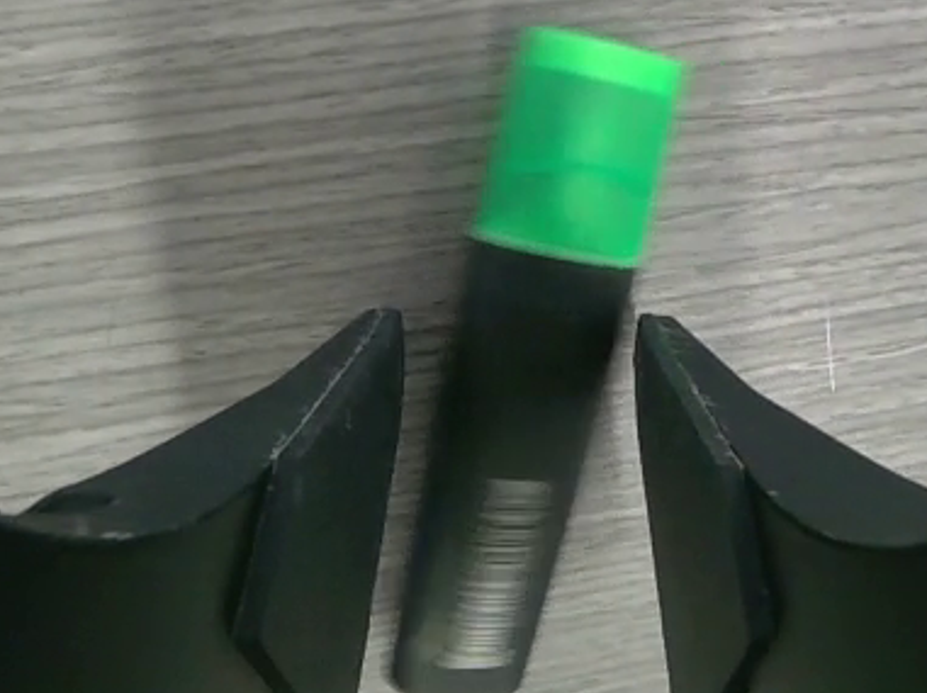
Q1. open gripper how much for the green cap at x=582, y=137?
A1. 0.9 in

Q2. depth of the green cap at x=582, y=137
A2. 5.1 in

